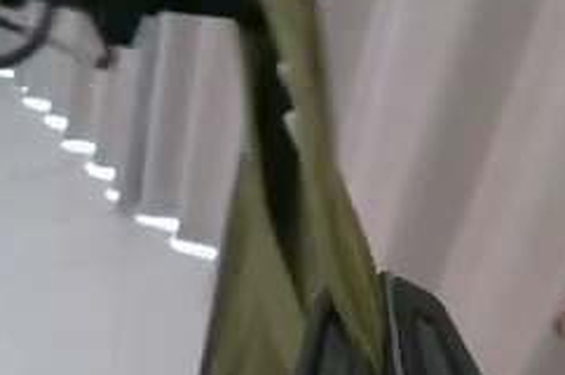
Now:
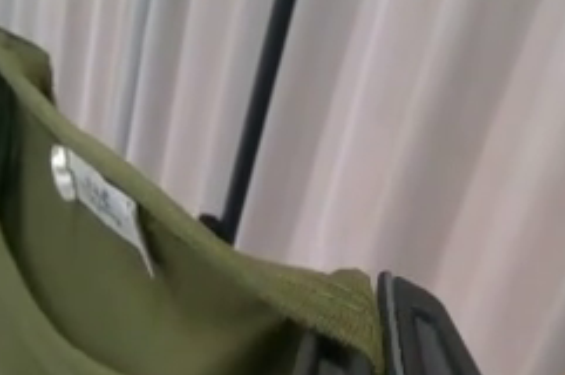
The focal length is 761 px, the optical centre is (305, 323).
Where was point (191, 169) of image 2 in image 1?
[215, 114]
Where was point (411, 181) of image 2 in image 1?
[437, 116]
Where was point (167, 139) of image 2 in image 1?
[190, 84]
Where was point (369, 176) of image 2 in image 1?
[395, 114]
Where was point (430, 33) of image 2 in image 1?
out of view
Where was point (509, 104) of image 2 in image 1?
[536, 34]
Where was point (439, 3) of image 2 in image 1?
out of view
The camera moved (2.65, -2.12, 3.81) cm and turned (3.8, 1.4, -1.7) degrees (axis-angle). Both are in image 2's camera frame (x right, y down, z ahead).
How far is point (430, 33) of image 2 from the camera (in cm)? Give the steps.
In image 1: out of view, so can't triangulate
Depth: about 135.4 cm
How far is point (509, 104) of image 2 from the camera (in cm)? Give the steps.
In image 1: (536, 34)
Lens distortion: small
Corrected for the turn = (536, 34) rotated by (-3.8, -1.4, 1.7) degrees = (518, 99)
Parallax in x = 518 - 509 = 9 px, too small to triangulate
Depth: about 126.8 cm
